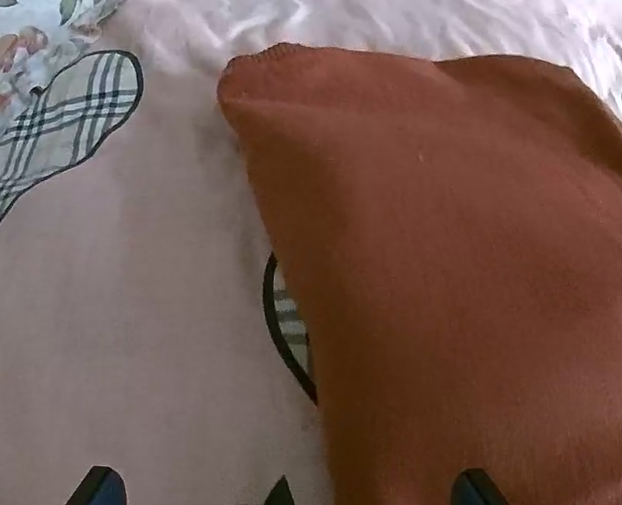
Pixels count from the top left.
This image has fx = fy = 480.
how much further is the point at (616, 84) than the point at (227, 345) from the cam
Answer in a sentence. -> The point at (616, 84) is farther by 131 millimetres.
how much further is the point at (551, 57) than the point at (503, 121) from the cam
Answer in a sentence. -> The point at (551, 57) is farther by 94 millimetres.
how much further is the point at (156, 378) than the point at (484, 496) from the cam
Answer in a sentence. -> The point at (156, 378) is farther by 130 millimetres.
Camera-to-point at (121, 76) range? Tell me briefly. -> Looks like 374 millimetres.
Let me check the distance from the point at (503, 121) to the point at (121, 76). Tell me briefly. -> Roughly 304 millimetres in a straight line.
